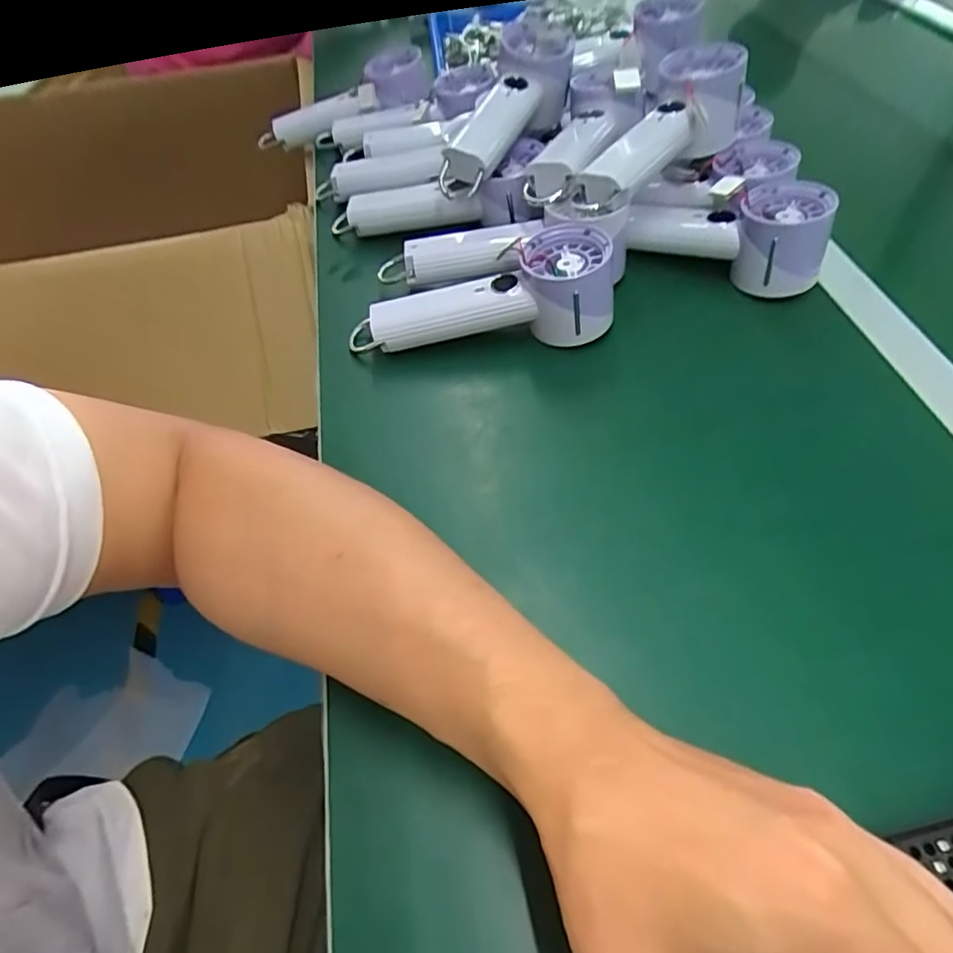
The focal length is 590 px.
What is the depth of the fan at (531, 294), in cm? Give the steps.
Opposite edges: (354, 327), (613, 319)
Real span ≈ 18.4 cm
Span in the image = √((613 - 354)² + (327 - 319)²) = 259 px
Depth = focal length × real span / span in the image = 590 × 18.4 / 259 = 41.9 cm
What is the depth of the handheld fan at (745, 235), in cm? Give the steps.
Opposite edges: (624, 236), (831, 236)
Real span ≈ 15.5 cm
Span in the image = 831 - 624 = 207 px
Depth = focal length × real span / span in the image = 590 × 15.5 / 207 = 44.2 cm
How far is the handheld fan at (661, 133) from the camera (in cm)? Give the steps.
Opposite edges: (734, 43), (602, 214)
Real span ≈ 15.5 cm
Span in the image = √((734 - 602)² + (214 - 43)²) = 216 px
Depth = focal length × real span / span in the image = 590 × 15.5 / 216 = 42.3 cm
